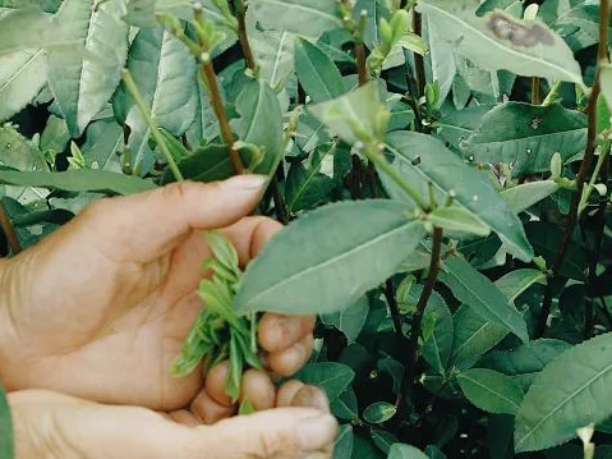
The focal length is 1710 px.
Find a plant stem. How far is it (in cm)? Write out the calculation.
Position in the image: (420, 317)
Endpoints: (400, 404), (440, 228)
Size in pixels = √((440 − 400)² + (404 − 228)²) = 180 px
Real size ≈ 7.5 cm
Depth = focal length × real size ÷ size in pixels = 1710 × 7.5 ÷ 180 = 71.2 cm
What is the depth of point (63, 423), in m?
0.690
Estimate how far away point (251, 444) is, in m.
0.662
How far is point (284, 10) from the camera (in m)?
0.662
